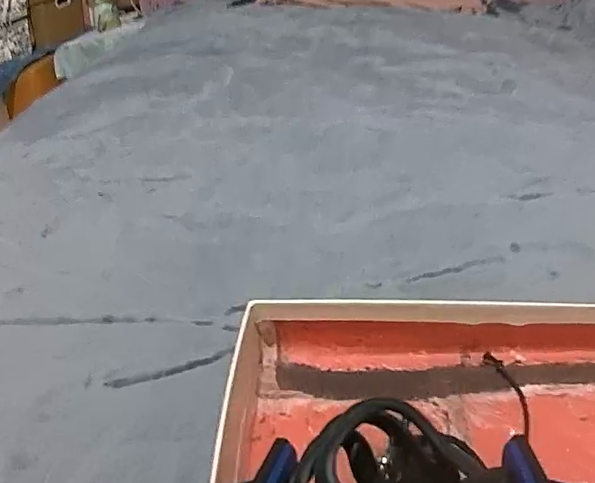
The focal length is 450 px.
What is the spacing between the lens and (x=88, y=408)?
0.207 metres

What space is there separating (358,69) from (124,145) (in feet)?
1.105

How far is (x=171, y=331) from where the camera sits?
24.5 centimetres

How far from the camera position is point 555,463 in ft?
0.515

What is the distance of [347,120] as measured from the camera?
458 millimetres

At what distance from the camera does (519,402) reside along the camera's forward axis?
0.185m

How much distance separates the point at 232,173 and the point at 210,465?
25.7 centimetres

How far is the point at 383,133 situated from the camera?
427 millimetres

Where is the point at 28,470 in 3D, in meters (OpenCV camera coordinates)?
(-0.145, 0.103, 0.179)

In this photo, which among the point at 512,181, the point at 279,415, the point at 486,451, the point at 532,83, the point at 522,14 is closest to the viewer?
the point at 486,451

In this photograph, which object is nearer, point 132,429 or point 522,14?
point 132,429

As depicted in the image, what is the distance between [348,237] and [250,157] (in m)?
0.148

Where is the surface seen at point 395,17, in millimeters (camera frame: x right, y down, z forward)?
(199, -536, 959)

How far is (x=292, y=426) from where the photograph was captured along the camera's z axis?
0.189 meters

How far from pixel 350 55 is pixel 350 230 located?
0.468 metres

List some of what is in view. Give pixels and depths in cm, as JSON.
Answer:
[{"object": "shallow white box", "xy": [242, 380], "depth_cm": 18.5}, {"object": "grey bed blanket", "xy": [323, 160], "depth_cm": 38.9}]

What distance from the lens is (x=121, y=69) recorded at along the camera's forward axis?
73.4 cm

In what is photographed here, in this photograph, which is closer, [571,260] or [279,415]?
[279,415]
